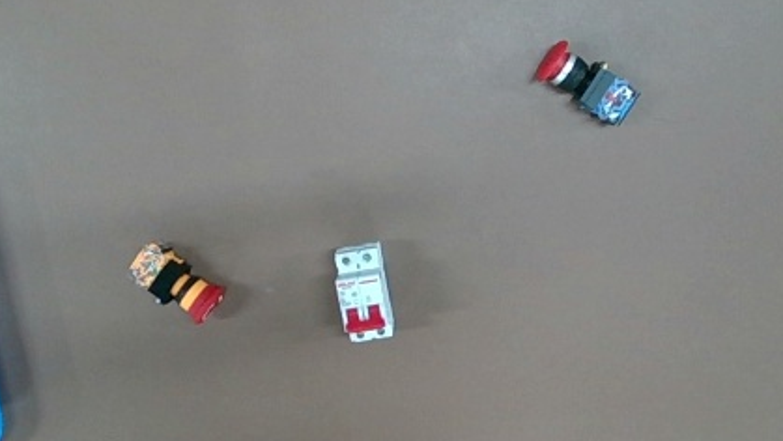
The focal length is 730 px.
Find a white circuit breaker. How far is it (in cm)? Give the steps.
Pixel: (369, 320)
Edge pixels: (355, 245), (371, 339)
Size in pixels = sqrt((371 - 355)^2 + (339 - 245)^2) = 95 px
Real size: about 7.7 cm
Distance from the camera = focal length * real size / size in pixels = 730 * 7.7 / 95 = 59.2 cm
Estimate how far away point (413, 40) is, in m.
0.60
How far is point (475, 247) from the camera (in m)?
0.63
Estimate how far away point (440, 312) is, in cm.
64.4
